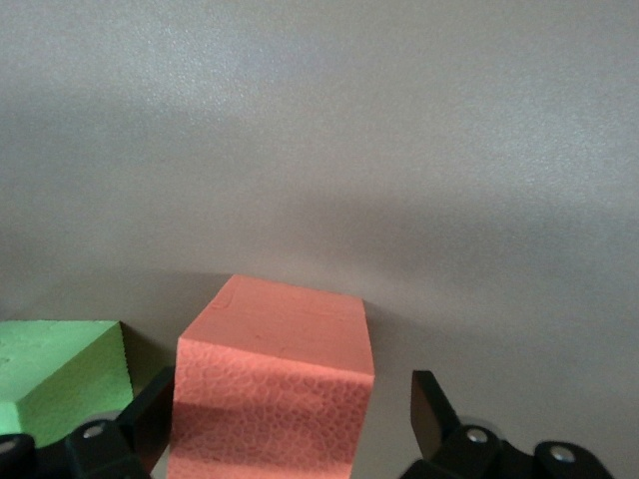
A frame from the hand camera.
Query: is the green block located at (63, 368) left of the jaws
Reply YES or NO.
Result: YES
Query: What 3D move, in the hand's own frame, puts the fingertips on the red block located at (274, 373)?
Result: left: 4 millimetres, then up: 27 millimetres, then back: 46 millimetres
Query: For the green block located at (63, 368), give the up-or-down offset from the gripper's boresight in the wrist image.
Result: up: 16 millimetres
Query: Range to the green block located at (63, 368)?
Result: about 147 millimetres
